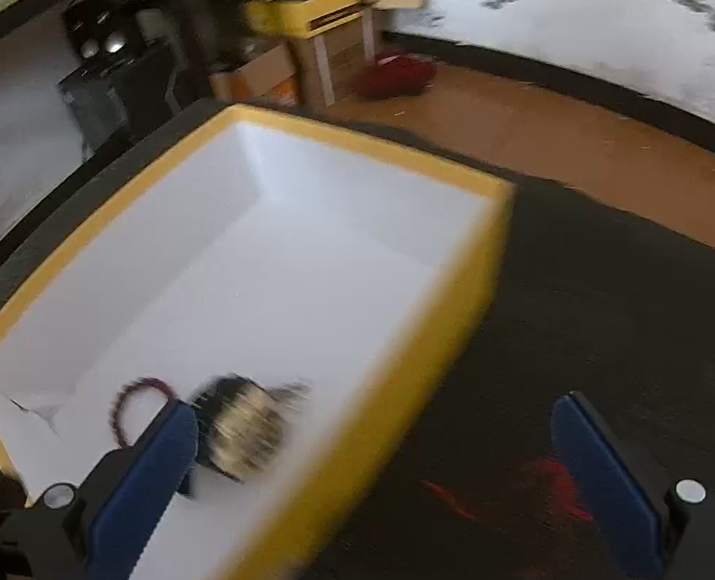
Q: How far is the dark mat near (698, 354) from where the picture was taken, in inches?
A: The camera is 10.3 in from the dark mat near (698, 354).
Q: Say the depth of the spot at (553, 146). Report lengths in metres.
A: 1.131 m from the camera.
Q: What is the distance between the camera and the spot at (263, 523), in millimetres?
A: 145 mm, roughly.
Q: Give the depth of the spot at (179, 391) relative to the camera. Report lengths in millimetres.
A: Approximately 298 mm.
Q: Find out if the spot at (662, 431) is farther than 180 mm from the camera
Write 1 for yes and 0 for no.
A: 1
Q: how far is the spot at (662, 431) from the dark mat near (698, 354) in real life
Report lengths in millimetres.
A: Roughly 78 mm in a straight line.
